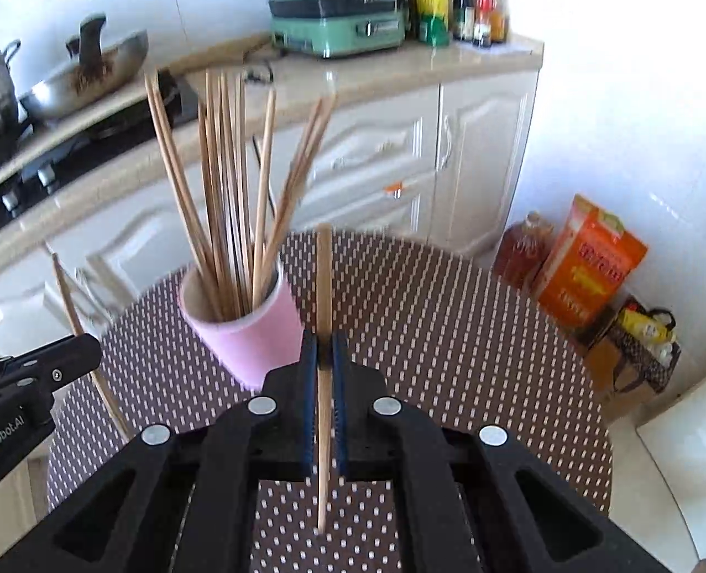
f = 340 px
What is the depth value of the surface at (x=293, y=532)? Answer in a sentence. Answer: It's 0.212 m away.
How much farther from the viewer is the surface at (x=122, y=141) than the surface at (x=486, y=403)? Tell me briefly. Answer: About 0.191 m further away.
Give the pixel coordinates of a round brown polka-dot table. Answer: (x=460, y=334)
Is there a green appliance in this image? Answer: yes
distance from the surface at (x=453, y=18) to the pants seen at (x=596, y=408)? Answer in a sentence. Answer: I don't see the pants anywhere in the frame.
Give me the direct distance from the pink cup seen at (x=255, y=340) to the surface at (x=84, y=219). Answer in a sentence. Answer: The distance is about 0.413 m.
